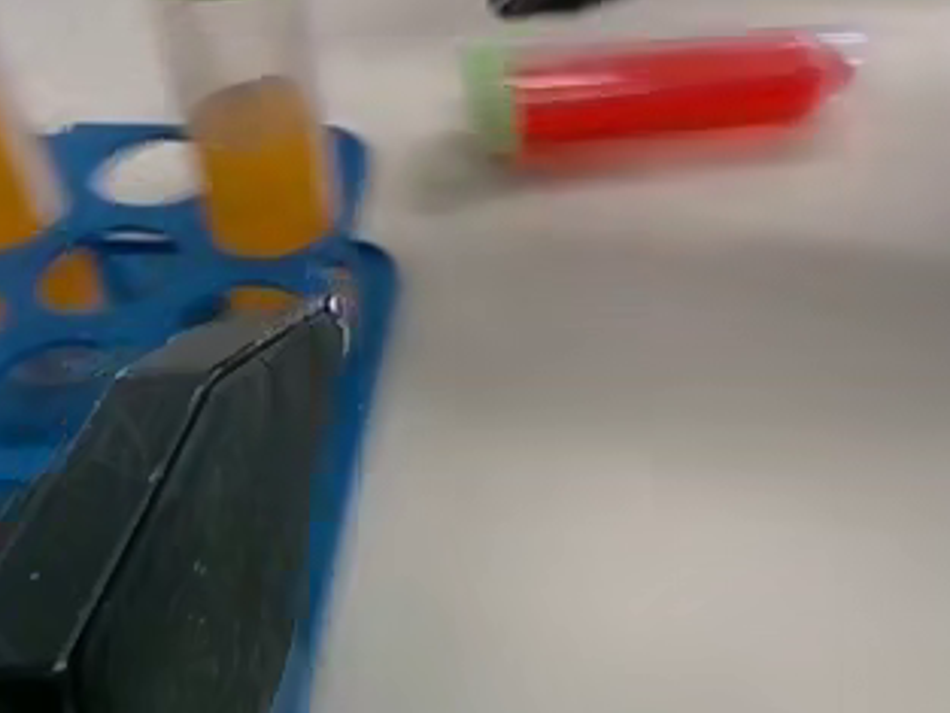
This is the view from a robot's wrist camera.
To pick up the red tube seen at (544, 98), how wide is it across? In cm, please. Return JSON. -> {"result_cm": 2.7}
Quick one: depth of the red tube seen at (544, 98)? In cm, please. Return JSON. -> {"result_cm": 33.2}
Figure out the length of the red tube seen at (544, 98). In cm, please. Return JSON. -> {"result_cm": 10.8}
